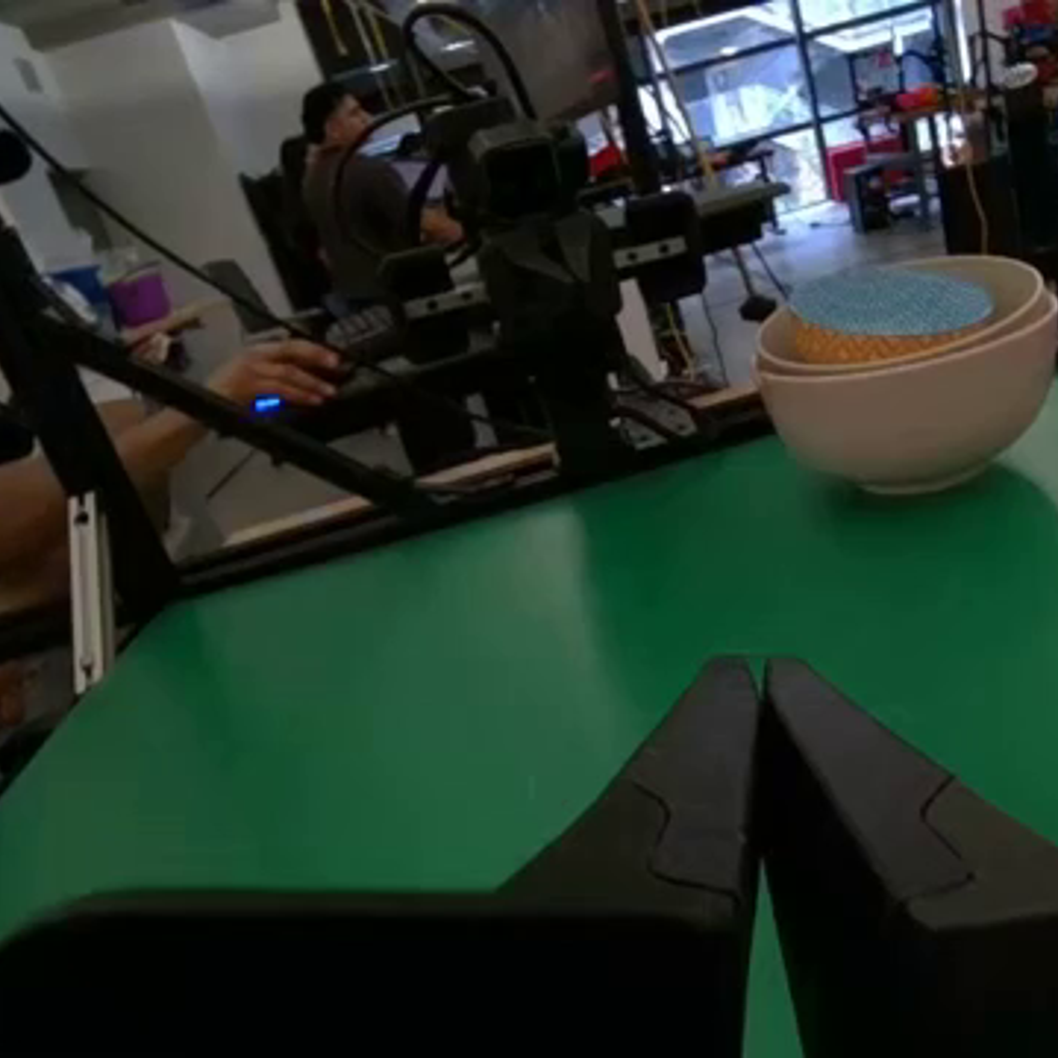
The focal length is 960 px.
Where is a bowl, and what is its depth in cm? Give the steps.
Location: (900, 427)
Edges: (785, 443), (1050, 377)
Size in pixels = √((1050 − 785)² + (443 − 377)²) = 273 px
Real size ≈ 15.0 cm
Depth = focal length × real size / size in pixels = 960 × 15.0 / 273 = 52.7 cm
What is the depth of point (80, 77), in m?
3.538
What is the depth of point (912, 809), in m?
0.069
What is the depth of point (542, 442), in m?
0.838
